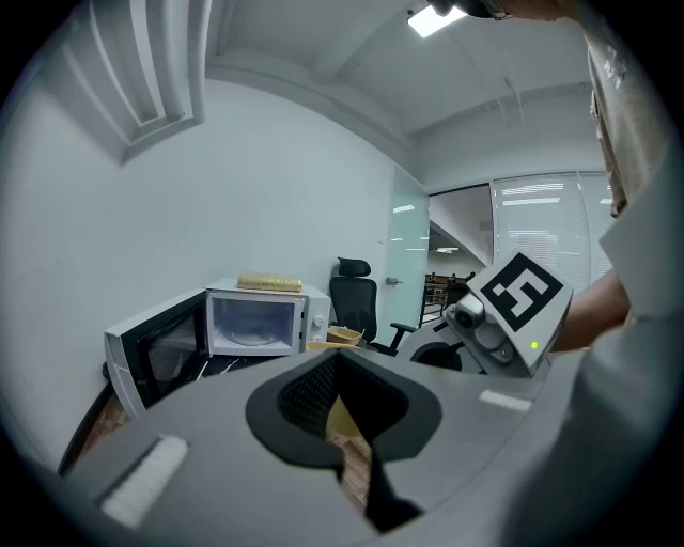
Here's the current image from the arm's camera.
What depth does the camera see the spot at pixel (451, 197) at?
299.5 centimetres.

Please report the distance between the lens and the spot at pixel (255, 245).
101.6 centimetres.

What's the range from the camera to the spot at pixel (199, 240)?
81.5 centimetres.

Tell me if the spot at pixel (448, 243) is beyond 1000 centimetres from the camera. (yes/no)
No.

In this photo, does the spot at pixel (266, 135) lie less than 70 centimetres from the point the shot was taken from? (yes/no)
No.

